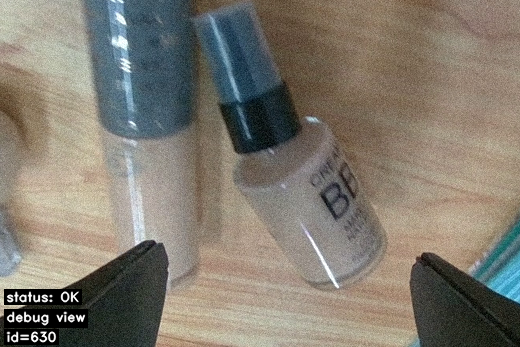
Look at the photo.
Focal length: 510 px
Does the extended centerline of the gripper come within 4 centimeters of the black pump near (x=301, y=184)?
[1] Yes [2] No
1
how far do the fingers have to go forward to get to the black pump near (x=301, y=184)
1.6 centimeters.
